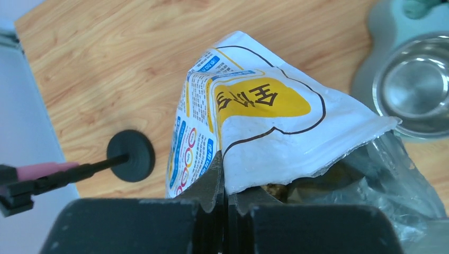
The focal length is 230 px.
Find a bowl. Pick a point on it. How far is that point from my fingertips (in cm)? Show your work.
Where the fingertips would meet: at (226, 156), depth ≈ 14.9 cm
Bowl: at (410, 84), depth ≈ 32.8 cm
Ahead = object depth - fingertip depth = 32.8 - 14.9 = 17.9 cm
Right of the fingertips ≈ 26.5 cm
Down from the fingertips ≈ -8.3 cm
Distance = √(ahead² + right² + down²) = √(17.9² + 26.5² + (-8.3)²) = 33.0 cm
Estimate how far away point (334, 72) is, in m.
0.363
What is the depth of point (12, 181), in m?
0.282
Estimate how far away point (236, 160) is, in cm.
10.3
